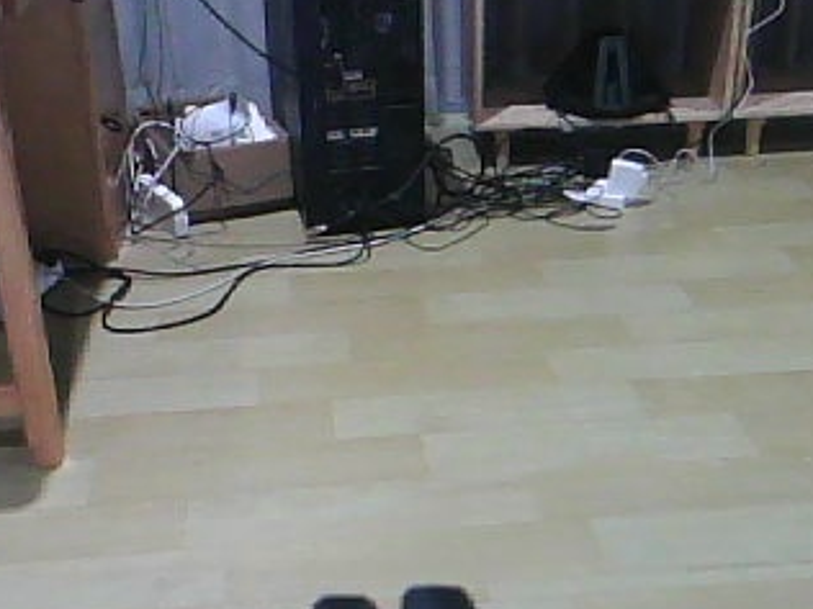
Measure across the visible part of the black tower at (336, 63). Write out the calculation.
Actual size ~ 29.2 cm
Endpoints: (274, 67), (423, 59)
Size in pixels = sqrt((423 - 274)**2 + (67 - 59)**2) = 149 px
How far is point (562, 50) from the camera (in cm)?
311.3
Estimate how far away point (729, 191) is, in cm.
283.2
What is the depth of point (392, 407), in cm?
185.0
